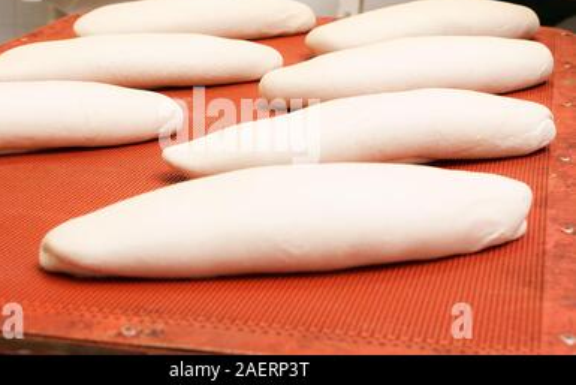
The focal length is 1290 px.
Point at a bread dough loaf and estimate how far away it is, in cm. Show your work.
Pixel: (292, 222)
Edges: (41, 249), (530, 199)
Span in pixels = √((530 - 41)² + (249 - 199)²) = 492 px
Actual span ≈ 35.0 cm
Distance from the camera = focal length · actual span / span in pixels = 1290 · 35.0 / 492 = 91.8 cm
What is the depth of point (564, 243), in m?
0.94
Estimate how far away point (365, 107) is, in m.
1.04
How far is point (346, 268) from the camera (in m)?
0.92
